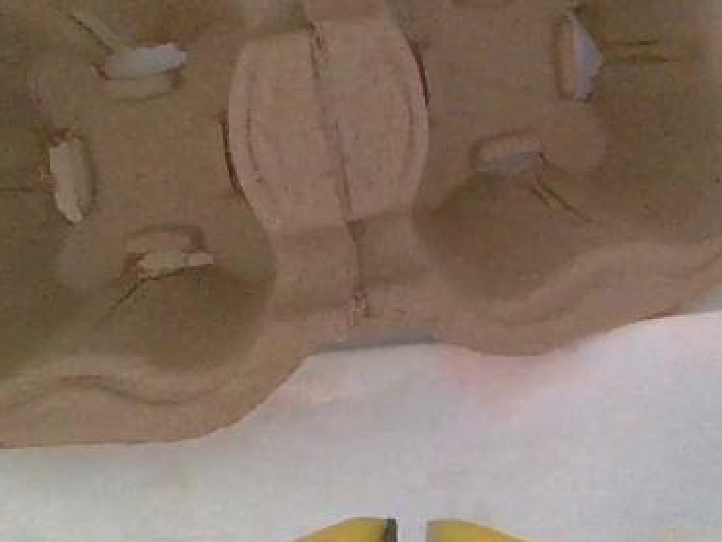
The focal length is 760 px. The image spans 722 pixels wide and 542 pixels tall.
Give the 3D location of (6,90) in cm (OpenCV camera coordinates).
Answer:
(-8.8, -4.5, 18.9)

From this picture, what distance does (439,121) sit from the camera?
0.647 feet

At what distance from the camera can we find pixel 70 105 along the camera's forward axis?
0.635 feet

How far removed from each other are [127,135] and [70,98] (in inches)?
0.64

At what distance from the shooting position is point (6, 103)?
190mm

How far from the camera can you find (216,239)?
0.666 ft

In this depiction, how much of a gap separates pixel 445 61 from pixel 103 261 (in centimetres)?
10.4

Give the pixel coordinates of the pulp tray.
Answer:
(309,113)

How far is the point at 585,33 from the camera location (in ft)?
0.625

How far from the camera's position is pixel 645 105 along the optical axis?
0.190 m

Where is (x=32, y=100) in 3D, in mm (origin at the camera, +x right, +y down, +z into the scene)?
(-83, -43, 194)

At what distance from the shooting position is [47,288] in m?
0.195

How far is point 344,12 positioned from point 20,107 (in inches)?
3.84

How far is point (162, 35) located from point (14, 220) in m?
0.059

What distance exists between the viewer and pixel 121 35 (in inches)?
7.27
